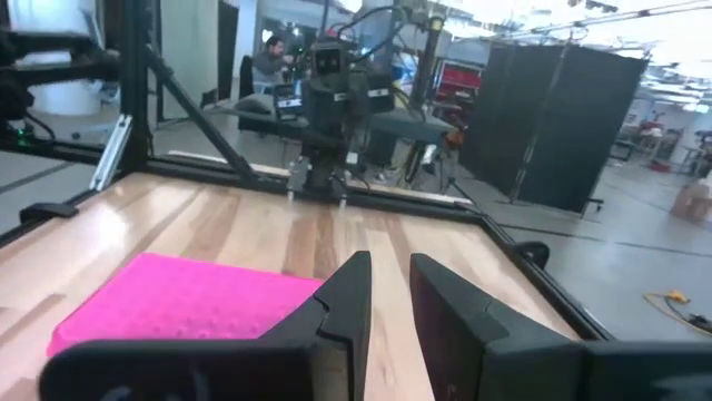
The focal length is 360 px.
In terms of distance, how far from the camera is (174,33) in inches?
168.63

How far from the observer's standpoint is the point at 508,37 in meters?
4.564

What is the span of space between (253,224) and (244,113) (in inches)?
26.88

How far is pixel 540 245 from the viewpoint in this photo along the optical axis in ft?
2.181

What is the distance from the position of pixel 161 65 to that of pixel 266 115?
22.15 inches

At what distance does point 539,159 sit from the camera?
12.834 feet

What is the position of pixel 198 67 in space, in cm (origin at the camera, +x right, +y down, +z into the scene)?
(-198.8, -171.2, 453.8)

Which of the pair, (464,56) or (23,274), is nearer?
(23,274)

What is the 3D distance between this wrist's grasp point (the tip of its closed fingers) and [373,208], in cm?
66.7

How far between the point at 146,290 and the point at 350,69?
0.422m

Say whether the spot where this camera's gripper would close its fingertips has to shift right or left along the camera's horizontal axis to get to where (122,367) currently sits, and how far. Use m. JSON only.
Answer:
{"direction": "left", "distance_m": 0.034}

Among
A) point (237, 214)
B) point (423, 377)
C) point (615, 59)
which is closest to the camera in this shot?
point (423, 377)

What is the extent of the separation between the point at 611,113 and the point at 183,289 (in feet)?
14.621

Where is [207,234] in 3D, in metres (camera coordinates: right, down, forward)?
(-0.222, 0.047, 0.539)

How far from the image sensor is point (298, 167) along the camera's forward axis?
2.399 ft

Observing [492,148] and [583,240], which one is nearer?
[583,240]

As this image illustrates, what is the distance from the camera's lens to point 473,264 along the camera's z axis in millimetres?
623

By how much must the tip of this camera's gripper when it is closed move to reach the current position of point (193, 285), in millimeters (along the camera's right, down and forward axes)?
(-158, 56, 216)

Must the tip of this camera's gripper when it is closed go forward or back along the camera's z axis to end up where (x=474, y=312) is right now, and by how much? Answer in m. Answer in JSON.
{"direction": "back", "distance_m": 0.042}

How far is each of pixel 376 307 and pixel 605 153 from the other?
4301 mm

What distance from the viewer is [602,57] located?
139.35 inches

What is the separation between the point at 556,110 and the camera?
3.723 m

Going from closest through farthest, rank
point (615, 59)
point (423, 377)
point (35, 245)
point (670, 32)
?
point (423, 377) → point (35, 245) → point (615, 59) → point (670, 32)

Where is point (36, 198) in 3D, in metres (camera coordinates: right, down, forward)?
(-0.482, -0.007, 0.539)

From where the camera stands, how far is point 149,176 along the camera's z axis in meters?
0.699

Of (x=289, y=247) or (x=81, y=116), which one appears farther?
(x=81, y=116)

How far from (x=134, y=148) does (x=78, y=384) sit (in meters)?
0.772
